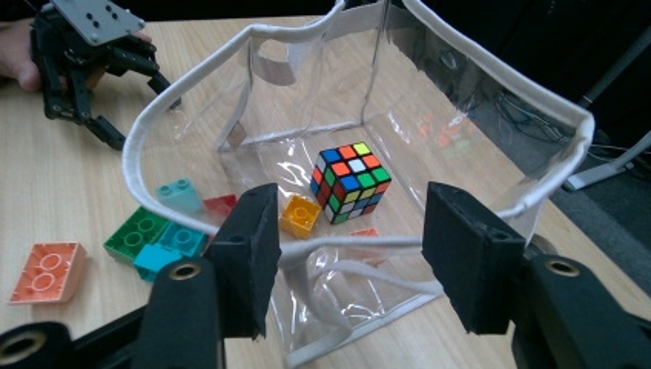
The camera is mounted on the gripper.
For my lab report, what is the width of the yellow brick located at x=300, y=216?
3.5 cm

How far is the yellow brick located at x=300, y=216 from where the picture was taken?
33.5 cm

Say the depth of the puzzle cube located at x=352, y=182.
31.8 cm

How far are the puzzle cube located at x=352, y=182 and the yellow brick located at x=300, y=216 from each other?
6.3 cm

